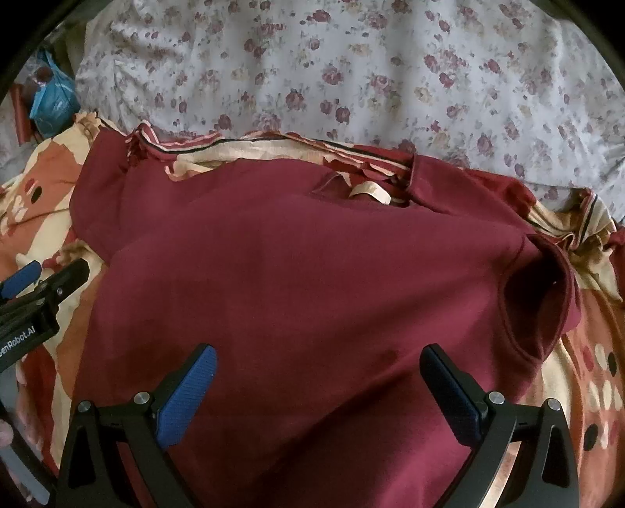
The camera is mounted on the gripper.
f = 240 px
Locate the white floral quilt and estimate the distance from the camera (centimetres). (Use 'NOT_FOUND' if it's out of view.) (351, 78), 22.3 cm
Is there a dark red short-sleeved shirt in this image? Yes
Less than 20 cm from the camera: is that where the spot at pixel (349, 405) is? Yes
